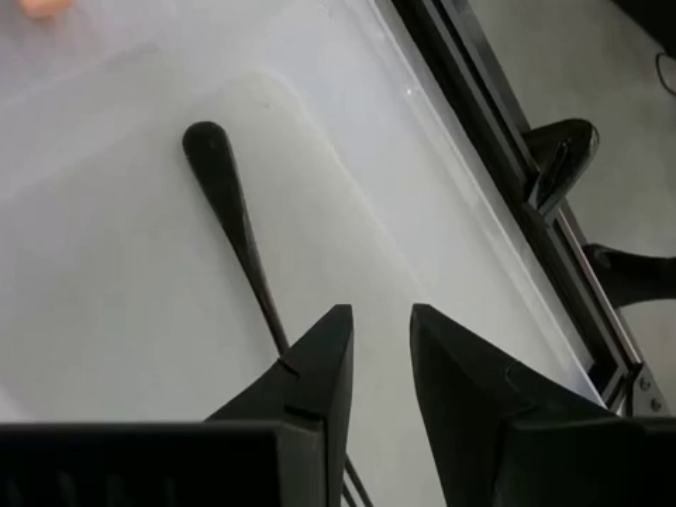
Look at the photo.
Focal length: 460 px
How far do I need to slide sideways to line up with the dark fork at [235, 227]?
A: 6.1 cm to the left B: 6.1 cm to the right
Answer:
A
Would the dark fork at [235, 227] remain out ahead of the end effector after it moves 7 cm forward?
A: No B: Yes
Answer:
B
